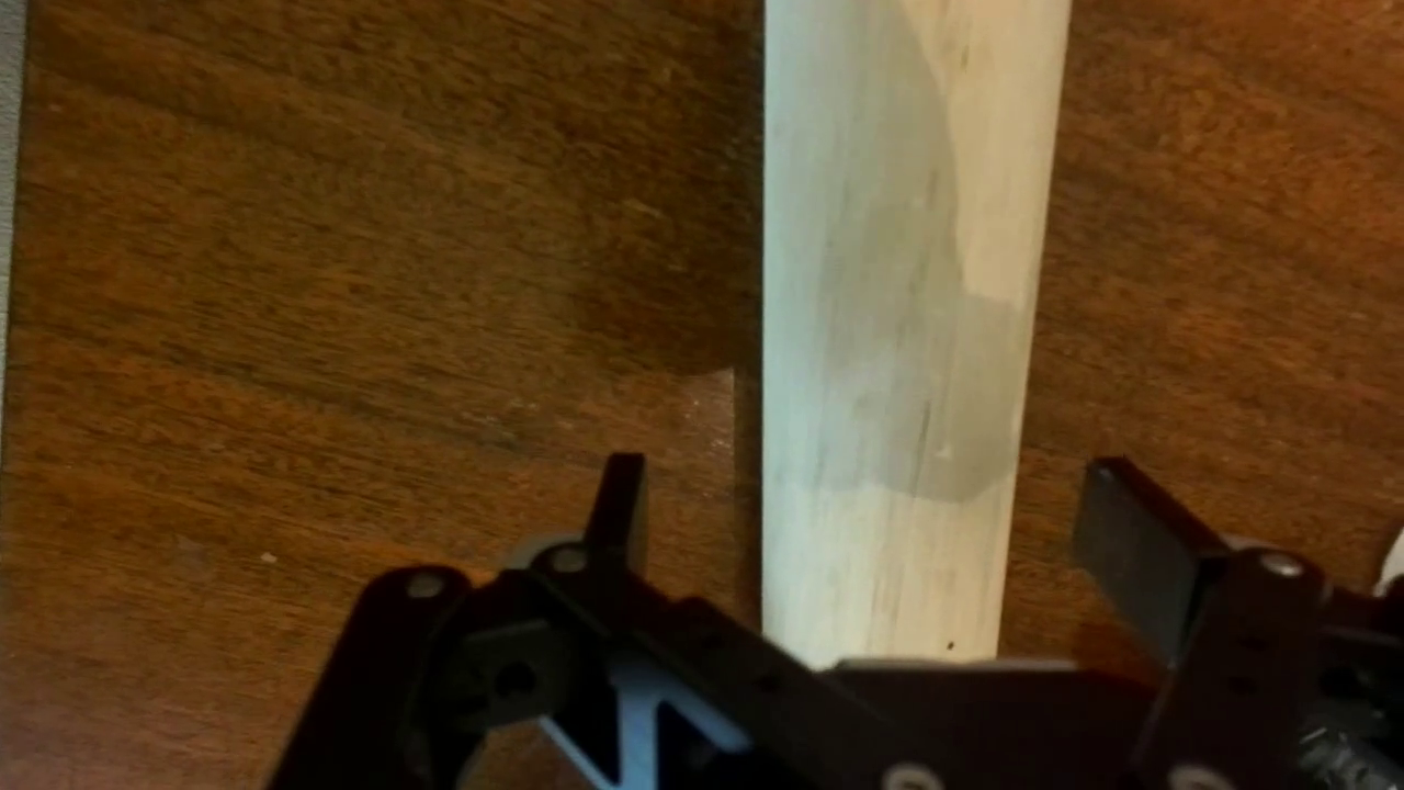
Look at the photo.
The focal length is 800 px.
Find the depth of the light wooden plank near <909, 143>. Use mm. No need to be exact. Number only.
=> 148
